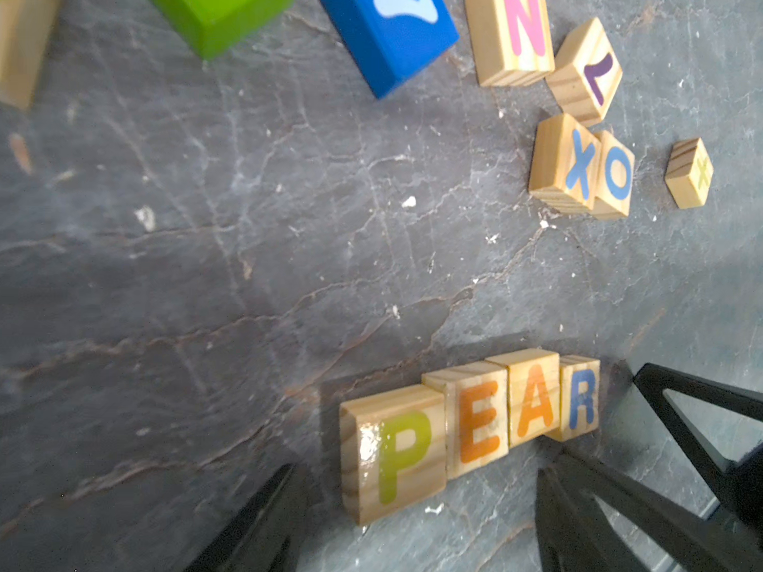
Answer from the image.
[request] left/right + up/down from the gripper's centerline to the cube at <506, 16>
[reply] right: 1.2in, then up: 4.5in
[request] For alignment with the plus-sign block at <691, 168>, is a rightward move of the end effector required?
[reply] yep
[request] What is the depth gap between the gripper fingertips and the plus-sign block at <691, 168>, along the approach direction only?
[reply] approximately 6.2in
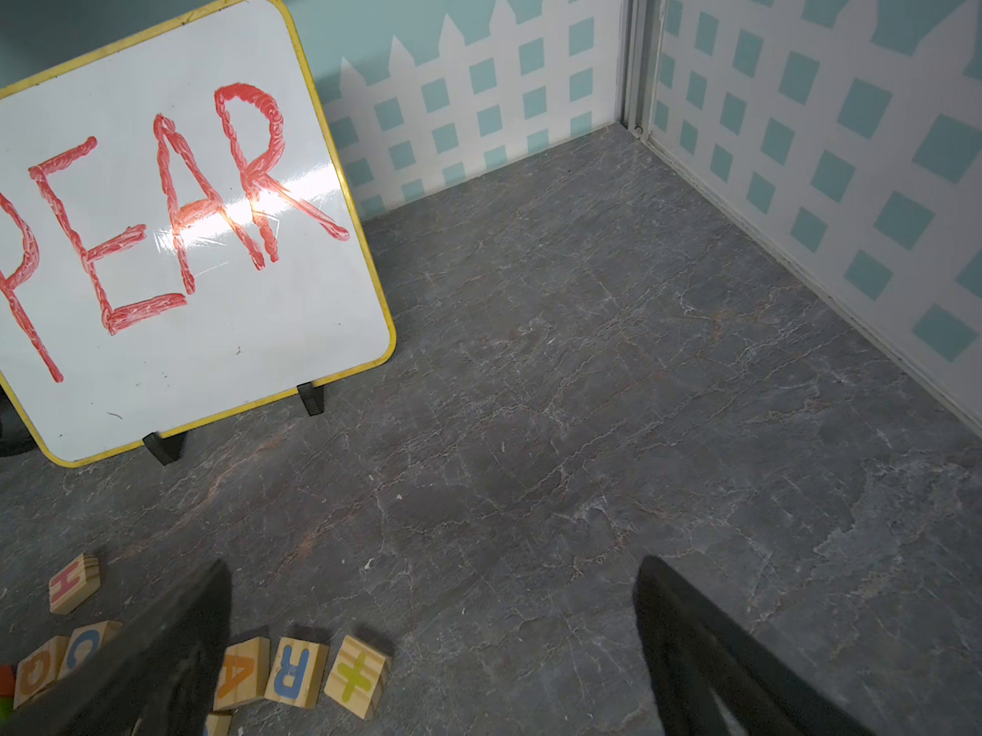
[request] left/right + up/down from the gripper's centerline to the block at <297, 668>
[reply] left: 3.4in, then down: 7.4in
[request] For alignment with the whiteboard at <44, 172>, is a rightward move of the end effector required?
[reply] nope
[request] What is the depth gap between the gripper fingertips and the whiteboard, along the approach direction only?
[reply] approximately 11.3in
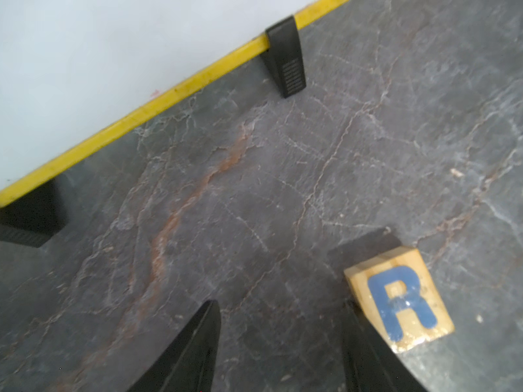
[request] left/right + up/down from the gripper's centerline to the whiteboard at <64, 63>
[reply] left: 2.9in, then up: 3.6in
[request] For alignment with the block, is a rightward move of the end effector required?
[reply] yep
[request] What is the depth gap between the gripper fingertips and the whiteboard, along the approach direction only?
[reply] approximately 1.0in
